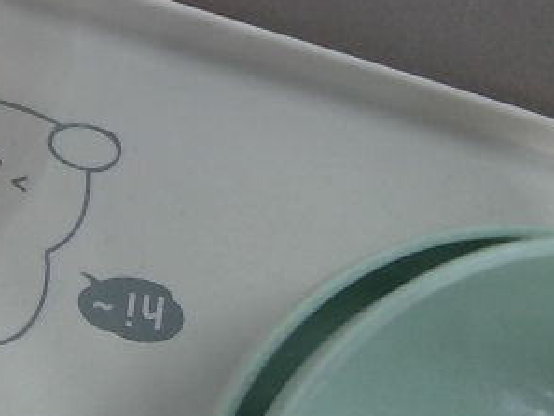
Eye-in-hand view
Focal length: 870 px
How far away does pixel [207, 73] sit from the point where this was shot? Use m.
0.235 m

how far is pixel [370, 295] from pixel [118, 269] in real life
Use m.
0.066 m

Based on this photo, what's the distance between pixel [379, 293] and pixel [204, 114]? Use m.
0.066 m

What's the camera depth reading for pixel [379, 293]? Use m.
0.235 m

